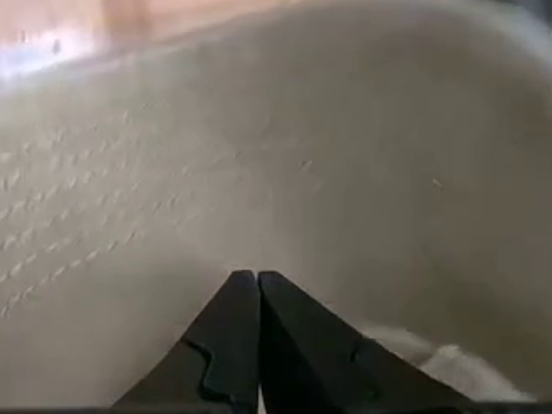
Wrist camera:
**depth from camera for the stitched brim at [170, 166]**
Around 13.7 centimetres.

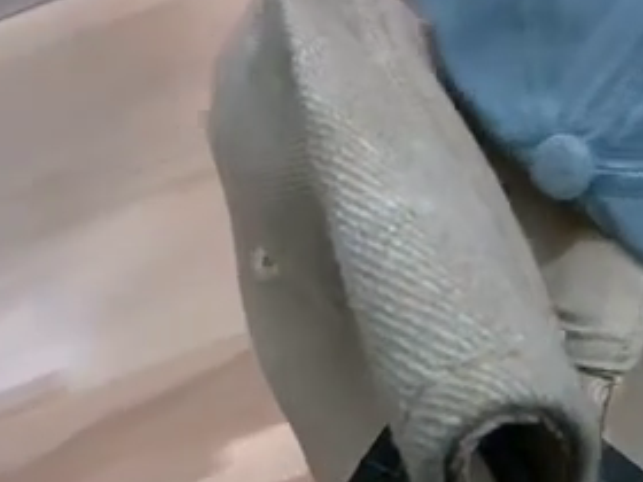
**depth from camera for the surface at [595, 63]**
Around 24.9 centimetres.

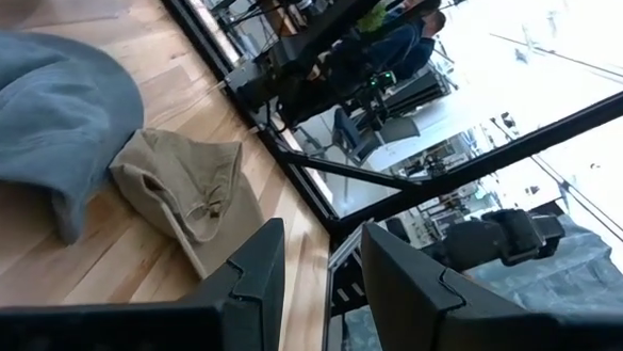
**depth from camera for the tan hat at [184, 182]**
Around 44.6 centimetres.

